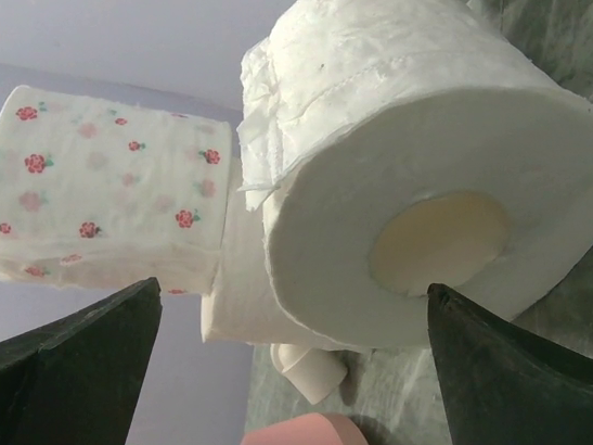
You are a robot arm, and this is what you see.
Prompt: If a depth map placed the flowered roll at (106, 191) at the distance where the plain white roll at (437, 191) really is, would the mapped distance for the flowered roll at (106, 191) be too high or too low?
Response: Too low.

Prompt: Would the flowered roll at (106, 191) need a longer hook than the plain white roll at (437, 191) to pull it in to the camera?
Response: Yes.

